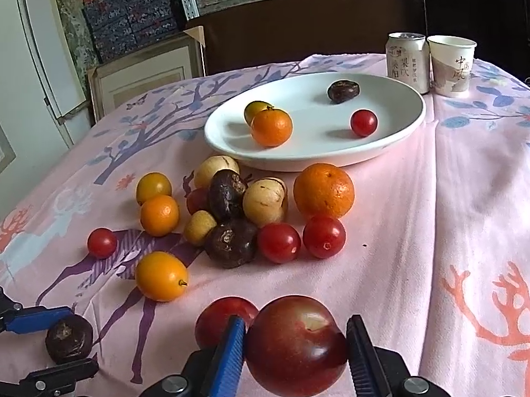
Prompt: Would you mind estimating how wide the cherry tomato at (325, 235) is?
(A) 1.7 cm
(B) 2.9 cm
Response: B

Prompt: Estimate the camera's range to the can.
(A) 115.3 cm
(B) 37.2 cm
(C) 202.9 cm
(D) 65.5 cm
Response: B

Prompt: From the white plate at (322, 135), how far is the yellow fruit at (155, 183)?
(A) 10.2 cm
(B) 18.6 cm
Response: B

